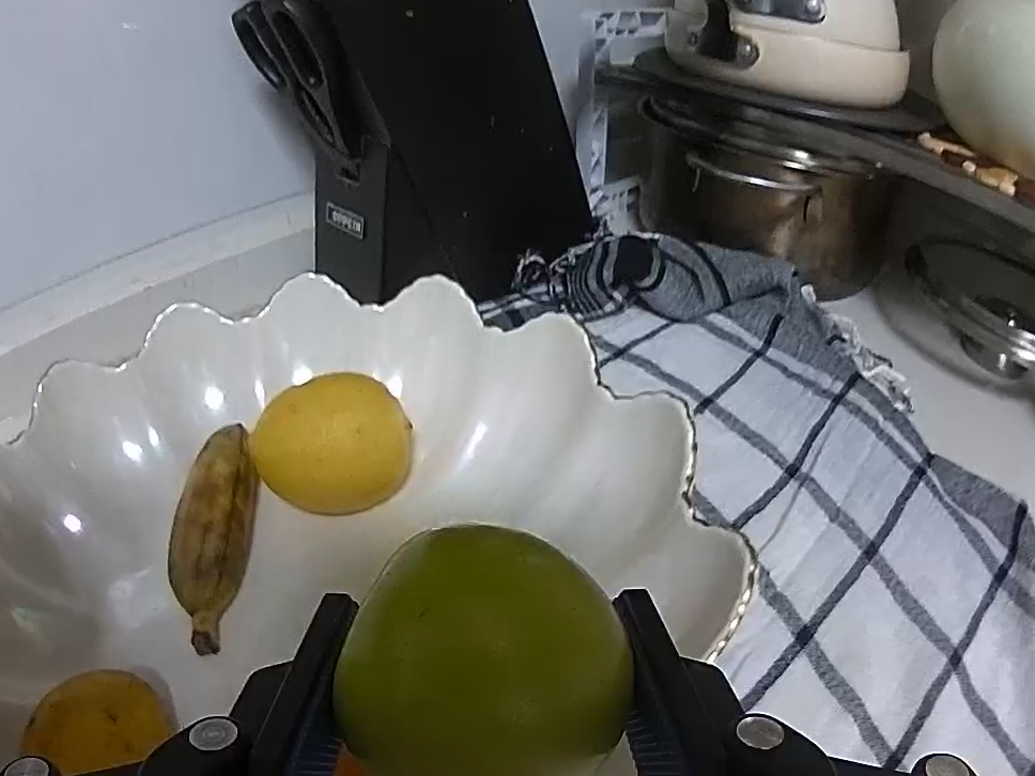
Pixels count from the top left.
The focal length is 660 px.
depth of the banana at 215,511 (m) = 0.233
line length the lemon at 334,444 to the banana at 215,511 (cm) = 5.3
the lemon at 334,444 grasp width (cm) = 6.1
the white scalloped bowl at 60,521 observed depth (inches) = 9.3
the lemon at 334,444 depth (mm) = 237
